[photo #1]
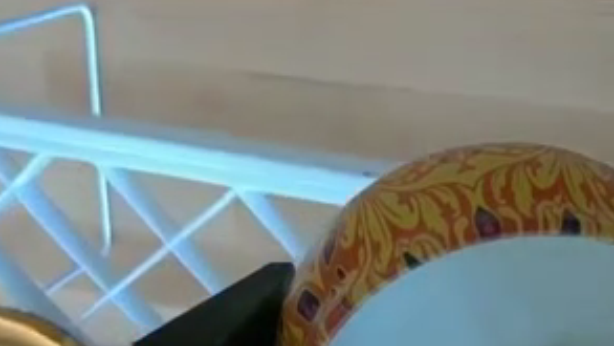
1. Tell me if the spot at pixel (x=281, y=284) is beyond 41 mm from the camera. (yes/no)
Yes.
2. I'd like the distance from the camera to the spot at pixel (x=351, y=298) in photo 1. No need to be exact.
Around 80 mm.
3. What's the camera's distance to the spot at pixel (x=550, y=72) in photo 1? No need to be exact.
Around 273 mm.
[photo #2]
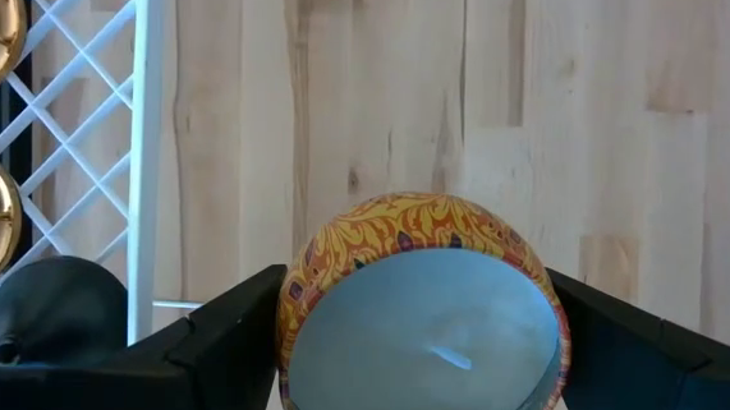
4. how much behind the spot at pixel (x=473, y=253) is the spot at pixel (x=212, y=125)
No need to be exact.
Around 270 mm.
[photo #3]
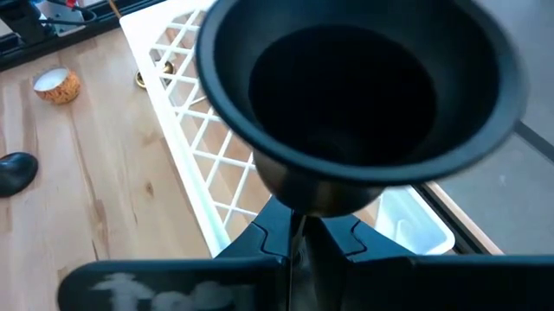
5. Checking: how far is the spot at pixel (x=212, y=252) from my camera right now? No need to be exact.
Around 178 mm.
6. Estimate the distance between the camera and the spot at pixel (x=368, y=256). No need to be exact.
Around 59 mm.
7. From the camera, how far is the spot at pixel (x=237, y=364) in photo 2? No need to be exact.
Around 74 mm.
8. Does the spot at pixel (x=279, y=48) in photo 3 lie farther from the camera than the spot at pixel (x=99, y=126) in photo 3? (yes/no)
No.
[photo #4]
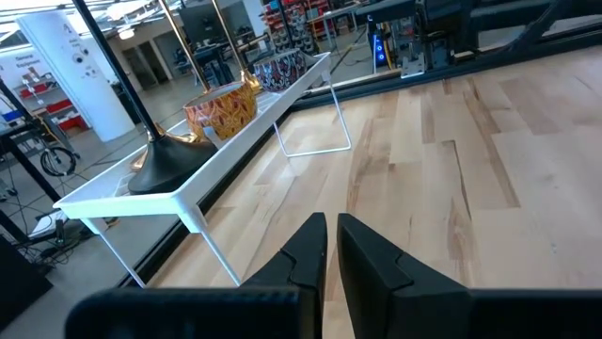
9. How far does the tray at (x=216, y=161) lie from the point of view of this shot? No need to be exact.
Around 214 mm.
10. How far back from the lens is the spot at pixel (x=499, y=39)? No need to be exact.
Around 661 mm.
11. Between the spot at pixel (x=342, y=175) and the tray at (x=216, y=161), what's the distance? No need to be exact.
Around 271 mm.
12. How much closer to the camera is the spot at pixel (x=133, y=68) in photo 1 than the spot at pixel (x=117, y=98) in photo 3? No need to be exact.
115 mm.
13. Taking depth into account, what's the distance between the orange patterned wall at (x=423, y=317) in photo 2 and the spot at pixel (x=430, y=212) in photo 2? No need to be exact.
Around 22 mm.
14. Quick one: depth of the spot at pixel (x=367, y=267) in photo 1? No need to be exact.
Around 81 mm.
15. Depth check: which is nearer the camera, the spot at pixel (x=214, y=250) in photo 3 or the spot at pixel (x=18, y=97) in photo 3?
The spot at pixel (x=214, y=250) in photo 3.
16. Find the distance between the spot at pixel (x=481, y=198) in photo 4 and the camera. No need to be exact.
Around 317 mm.
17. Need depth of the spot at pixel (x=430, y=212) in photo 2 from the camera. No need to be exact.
Around 82 mm.
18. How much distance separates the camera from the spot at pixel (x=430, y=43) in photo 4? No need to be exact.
Around 649 mm.
